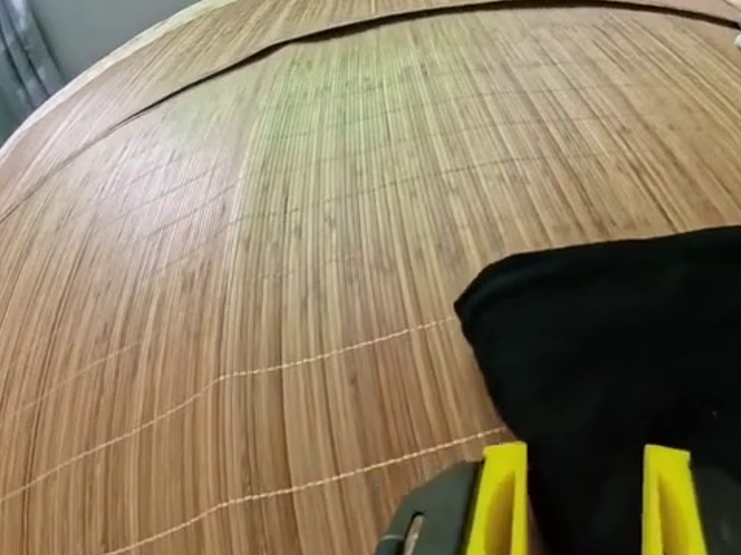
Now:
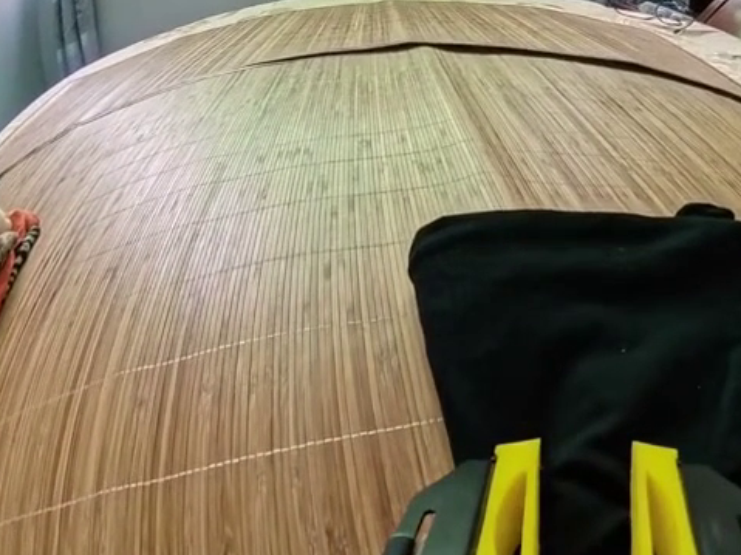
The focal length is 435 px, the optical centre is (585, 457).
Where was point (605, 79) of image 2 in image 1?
[508, 29]
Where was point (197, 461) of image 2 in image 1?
out of view
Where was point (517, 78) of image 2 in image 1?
[375, 62]
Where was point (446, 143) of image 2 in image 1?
[222, 225]
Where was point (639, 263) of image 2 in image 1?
moved
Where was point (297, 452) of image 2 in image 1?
out of view
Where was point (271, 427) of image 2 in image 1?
out of view
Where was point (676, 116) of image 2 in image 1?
[593, 64]
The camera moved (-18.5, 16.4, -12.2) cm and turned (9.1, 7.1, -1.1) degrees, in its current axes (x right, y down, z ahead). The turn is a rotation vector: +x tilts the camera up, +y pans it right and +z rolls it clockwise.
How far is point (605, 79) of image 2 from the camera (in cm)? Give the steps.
Match in image 1: (508, 29)
Lens distortion: too large to triangulate
Depth by eye ≈ 60.5 cm
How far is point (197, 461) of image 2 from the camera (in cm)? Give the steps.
Match in image 1: out of view, so can't triangulate
Depth by eye ≈ 17.2 cm
